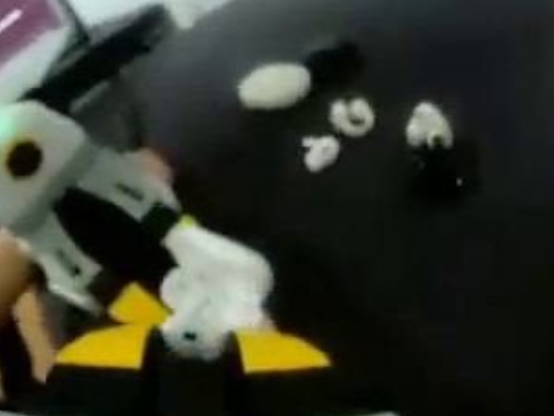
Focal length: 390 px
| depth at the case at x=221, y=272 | 160 mm. |
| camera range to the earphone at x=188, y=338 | 123 mm. |
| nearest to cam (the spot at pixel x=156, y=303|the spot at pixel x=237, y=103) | The spot at pixel x=156, y=303. |
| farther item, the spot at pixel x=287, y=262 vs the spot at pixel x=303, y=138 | The spot at pixel x=303, y=138. |
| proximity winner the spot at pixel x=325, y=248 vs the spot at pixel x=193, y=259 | The spot at pixel x=193, y=259. |
